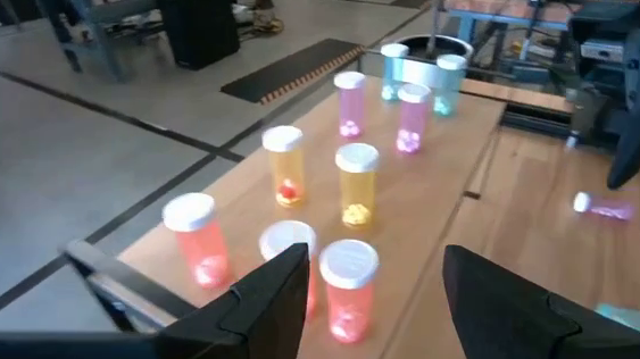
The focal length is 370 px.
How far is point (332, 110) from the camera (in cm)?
42.5
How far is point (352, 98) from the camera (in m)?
0.35
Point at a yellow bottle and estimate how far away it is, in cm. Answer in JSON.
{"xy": [281, 138], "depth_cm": 26.7}
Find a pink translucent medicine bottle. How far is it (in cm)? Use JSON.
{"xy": [349, 257], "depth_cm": 17.8}
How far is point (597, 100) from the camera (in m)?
0.63
